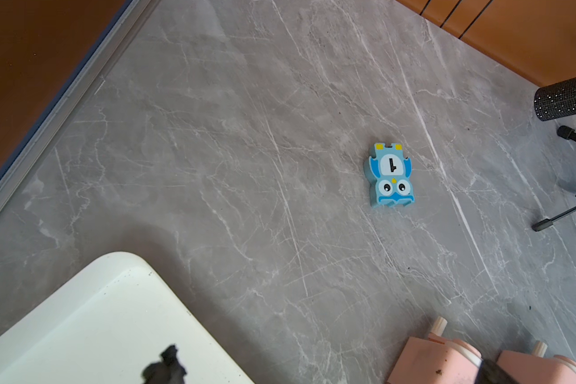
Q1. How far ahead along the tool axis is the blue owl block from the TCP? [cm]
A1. 26.6

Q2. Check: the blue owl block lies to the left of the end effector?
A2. No

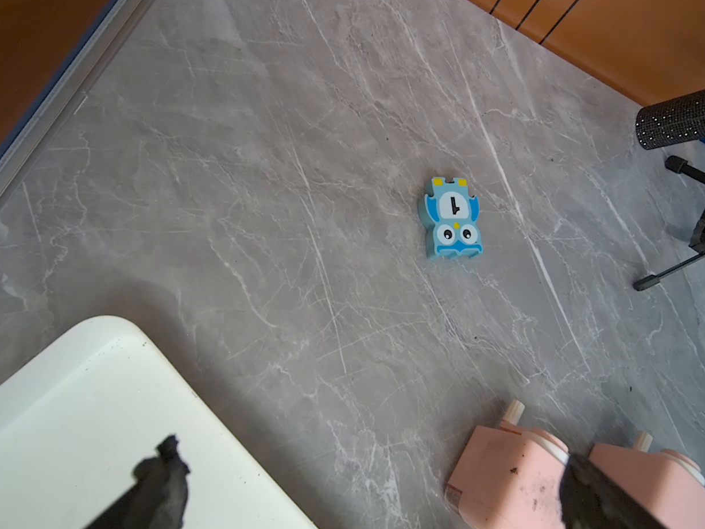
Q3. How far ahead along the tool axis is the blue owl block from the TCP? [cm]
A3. 26.8

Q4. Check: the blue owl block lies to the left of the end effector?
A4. No

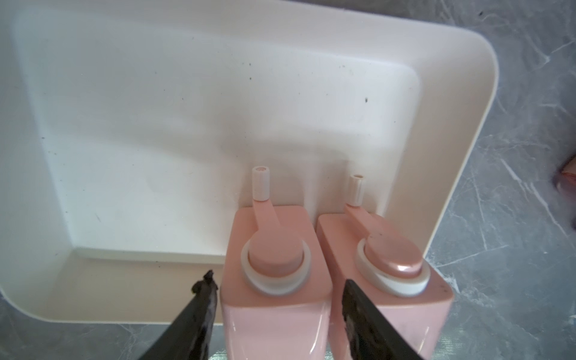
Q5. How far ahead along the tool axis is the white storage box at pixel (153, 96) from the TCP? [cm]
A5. 7.4

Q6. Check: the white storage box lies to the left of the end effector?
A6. Yes

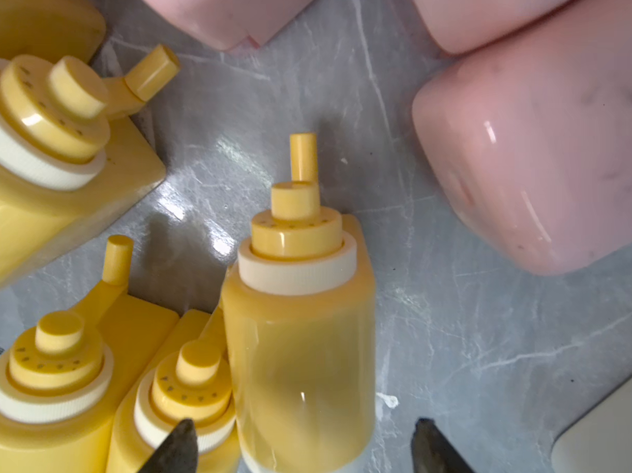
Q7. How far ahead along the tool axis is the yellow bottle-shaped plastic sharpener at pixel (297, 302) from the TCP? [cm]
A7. 1.5

